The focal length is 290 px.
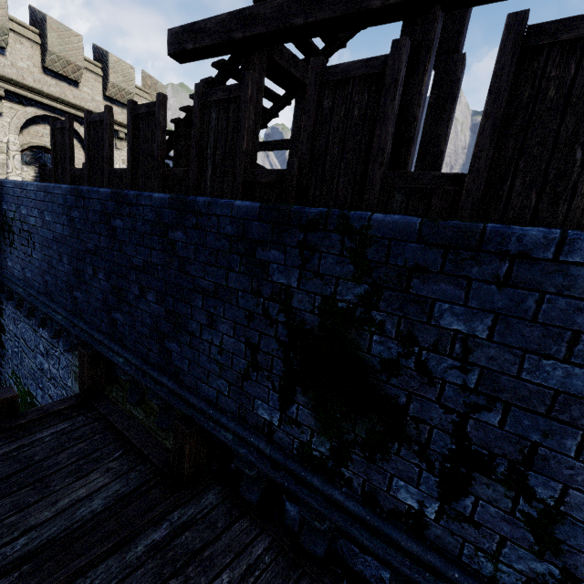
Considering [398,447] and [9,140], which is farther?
[9,140]

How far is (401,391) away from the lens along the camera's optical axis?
2279 mm

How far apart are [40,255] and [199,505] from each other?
6231 mm

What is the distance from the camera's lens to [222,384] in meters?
3.48

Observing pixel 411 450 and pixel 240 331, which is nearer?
pixel 411 450

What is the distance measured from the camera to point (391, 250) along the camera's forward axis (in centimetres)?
220

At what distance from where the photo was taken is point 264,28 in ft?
13.0

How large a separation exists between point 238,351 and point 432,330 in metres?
2.01

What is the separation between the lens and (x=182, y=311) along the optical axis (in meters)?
3.76

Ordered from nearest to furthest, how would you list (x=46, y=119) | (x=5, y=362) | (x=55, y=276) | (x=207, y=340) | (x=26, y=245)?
(x=207, y=340) < (x=55, y=276) < (x=26, y=245) < (x=5, y=362) < (x=46, y=119)

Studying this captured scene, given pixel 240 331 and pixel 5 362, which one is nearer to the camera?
pixel 240 331

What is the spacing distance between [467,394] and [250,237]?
2.28 metres

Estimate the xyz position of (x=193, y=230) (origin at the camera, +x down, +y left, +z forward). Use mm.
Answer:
(-729, 1161, 3457)

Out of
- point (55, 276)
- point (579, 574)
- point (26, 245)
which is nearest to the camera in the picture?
point (579, 574)

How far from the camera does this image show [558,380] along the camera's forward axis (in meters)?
1.74

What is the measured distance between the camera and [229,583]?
3.11 meters

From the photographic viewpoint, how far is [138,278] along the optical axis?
428 cm

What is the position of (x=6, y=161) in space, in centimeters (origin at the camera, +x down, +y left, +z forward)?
(-535, 1165, 1193)

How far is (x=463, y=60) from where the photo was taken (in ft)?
13.7

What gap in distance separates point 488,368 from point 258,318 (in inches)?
78.5

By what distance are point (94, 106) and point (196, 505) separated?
1751 centimetres

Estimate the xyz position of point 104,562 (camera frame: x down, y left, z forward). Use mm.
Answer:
(2912, 2018, 3143)

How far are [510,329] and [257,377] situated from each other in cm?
228
